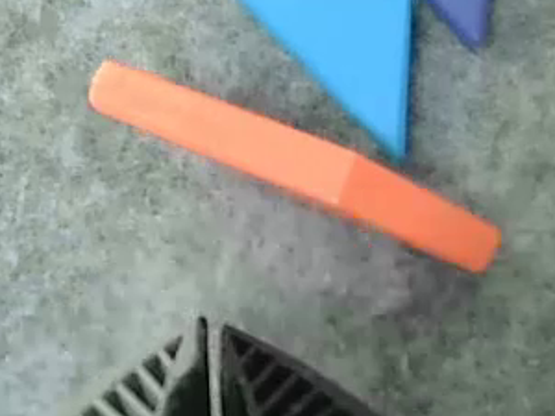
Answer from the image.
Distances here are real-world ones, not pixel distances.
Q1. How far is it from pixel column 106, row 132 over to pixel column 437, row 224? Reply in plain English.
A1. The distance from pixel column 106, row 132 to pixel column 437, row 224 is 78 millimetres.

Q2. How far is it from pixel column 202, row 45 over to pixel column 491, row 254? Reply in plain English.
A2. The distance from pixel column 202, row 45 to pixel column 491, row 254 is 78 millimetres.

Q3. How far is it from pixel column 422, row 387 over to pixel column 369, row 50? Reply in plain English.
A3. The distance from pixel column 422, row 387 to pixel column 369, row 50 is 68 millimetres.

